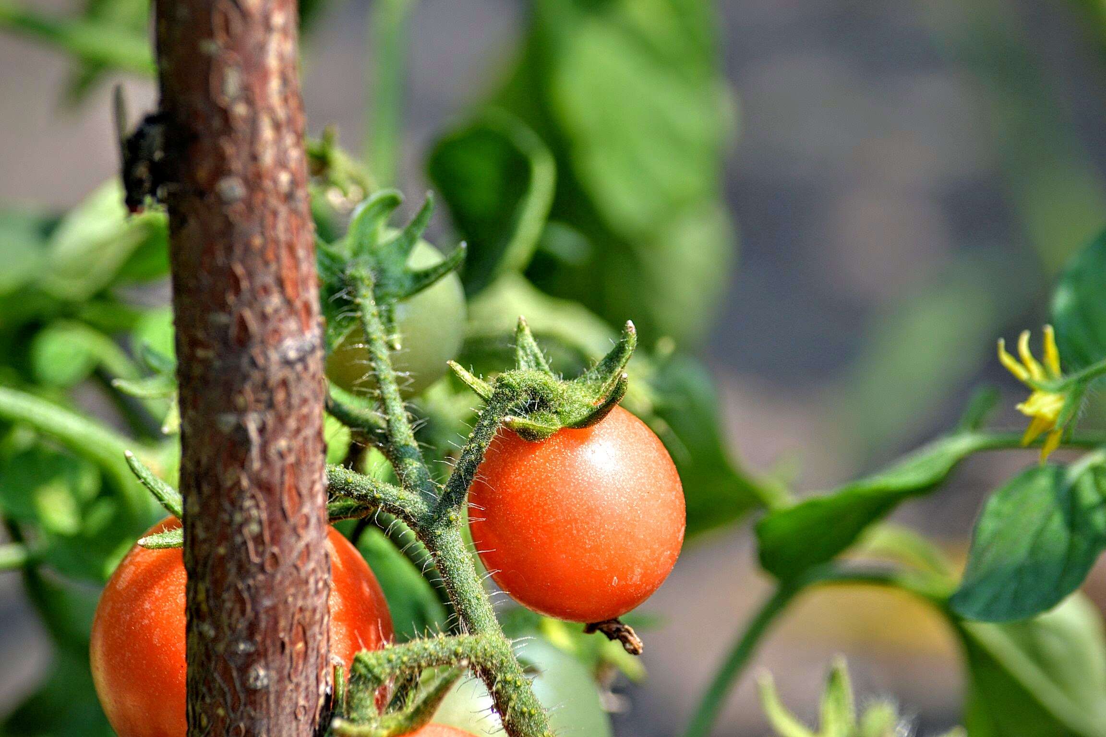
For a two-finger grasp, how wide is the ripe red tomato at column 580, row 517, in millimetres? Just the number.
25
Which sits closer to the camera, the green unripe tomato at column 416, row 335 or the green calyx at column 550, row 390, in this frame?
green calyx
